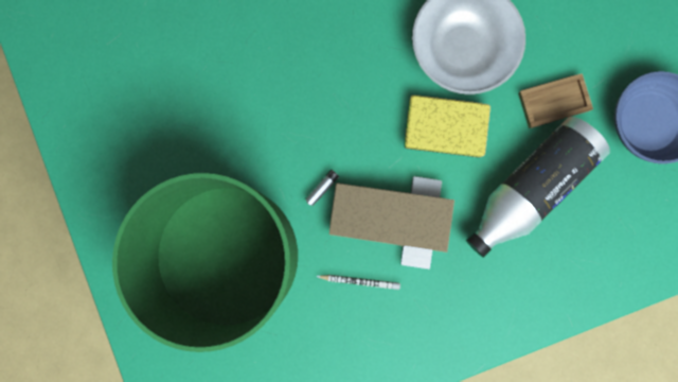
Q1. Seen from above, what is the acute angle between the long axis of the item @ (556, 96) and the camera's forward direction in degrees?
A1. 75

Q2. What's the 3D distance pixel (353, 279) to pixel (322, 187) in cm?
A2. 11.9

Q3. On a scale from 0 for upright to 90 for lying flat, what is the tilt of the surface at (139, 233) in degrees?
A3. 0

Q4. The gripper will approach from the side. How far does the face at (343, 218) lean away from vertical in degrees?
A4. 82

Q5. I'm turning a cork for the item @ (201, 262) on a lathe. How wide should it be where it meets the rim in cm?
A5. 17.1

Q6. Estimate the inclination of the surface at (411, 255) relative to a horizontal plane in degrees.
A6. 0

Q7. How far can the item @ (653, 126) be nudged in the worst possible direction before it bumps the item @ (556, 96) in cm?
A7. 2.5

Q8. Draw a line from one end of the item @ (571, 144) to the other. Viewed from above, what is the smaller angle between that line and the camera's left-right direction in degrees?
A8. 44

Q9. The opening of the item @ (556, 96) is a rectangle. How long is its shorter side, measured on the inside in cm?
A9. 3.5

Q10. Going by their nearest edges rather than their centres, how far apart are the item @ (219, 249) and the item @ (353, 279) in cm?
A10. 2.6

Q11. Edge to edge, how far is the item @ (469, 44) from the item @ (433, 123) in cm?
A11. 1.1

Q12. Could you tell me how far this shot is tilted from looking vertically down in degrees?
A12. 3

